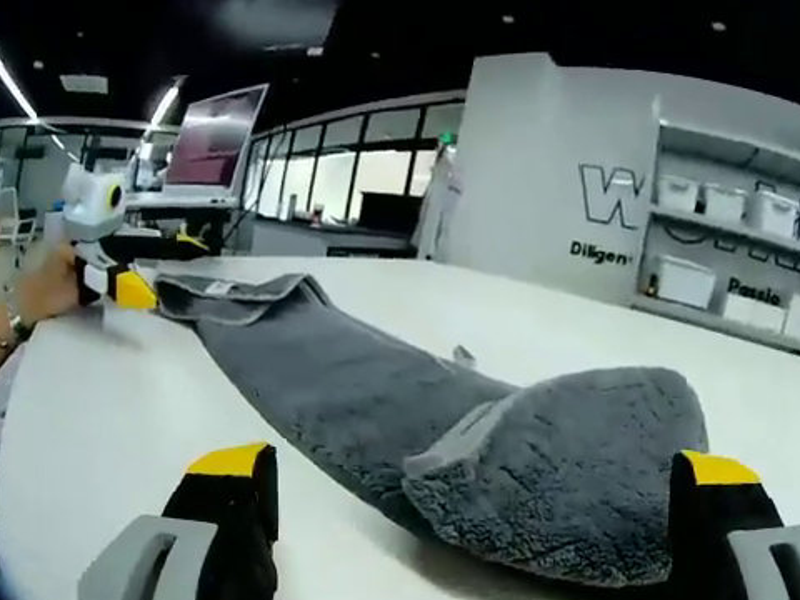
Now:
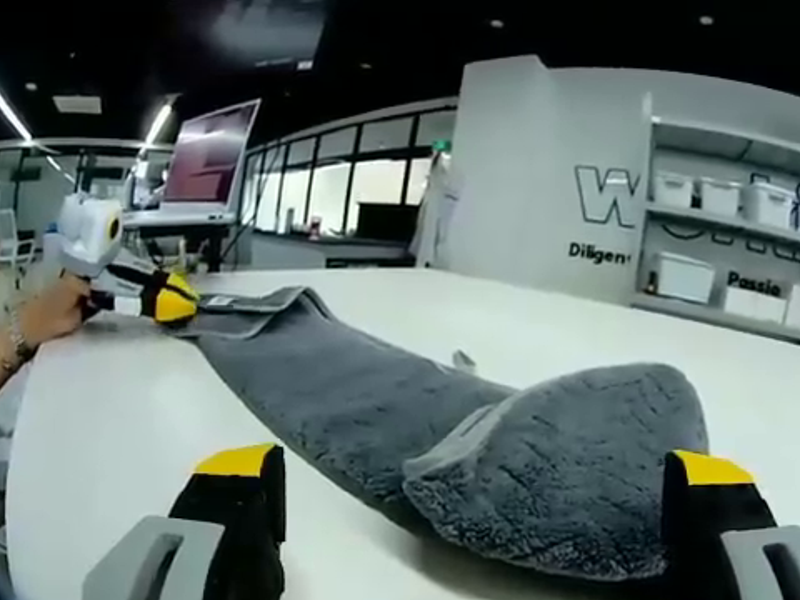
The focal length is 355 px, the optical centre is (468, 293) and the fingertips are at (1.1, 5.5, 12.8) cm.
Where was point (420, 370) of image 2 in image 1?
[419, 363]
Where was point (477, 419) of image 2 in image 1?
[478, 416]
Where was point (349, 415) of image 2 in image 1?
[345, 405]
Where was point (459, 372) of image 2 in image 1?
[458, 366]
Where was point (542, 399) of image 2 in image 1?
[544, 398]
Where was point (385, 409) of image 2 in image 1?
[383, 400]
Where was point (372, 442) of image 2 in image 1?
[369, 435]
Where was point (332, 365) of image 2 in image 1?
[330, 354]
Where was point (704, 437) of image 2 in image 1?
[705, 443]
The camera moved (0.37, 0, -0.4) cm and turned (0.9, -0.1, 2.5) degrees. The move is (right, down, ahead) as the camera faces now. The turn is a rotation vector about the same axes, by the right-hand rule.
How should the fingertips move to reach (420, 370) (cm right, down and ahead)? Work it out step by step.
Same point in image 1: (419, 363)
Lens distortion: small
With the camera's turn undone = (419, 363) rotated by (-0.9, 0.1, -2.5) degrees = (423, 371)
Parallax in x = 423 - 420 = 3 px, too small to triangulate
Depth: about 29.9 cm
Right of the camera: about -4.1 cm
Down from the camera: about 6.7 cm
Offset = (right, down, depth) - fingertips = (-4.1, 6.7, 29.9) - (1.1, 5.5, 12.8) = (-5.2, 1.2, 17.1) cm
Between the fingers? no
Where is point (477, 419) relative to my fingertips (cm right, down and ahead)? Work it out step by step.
Same point in image 1: (478, 416)
Lens distortion: small
With the camera's turn undone = (478, 416) rotated by (-0.9, 0.1, -2.5) degrees = (484, 422)
Parallax in x = 484 - 477 = 7 px, too small to triangulate
Depth: about 19.9 cm
Right of the camera: about 0.5 cm
Down from the camera: about 7.4 cm
Offset = (right, down, depth) - fingertips = (0.5, 7.4, 19.9) - (1.1, 5.5, 12.8) = (-0.6, 1.9, 7.1) cm
Between the fingers? no
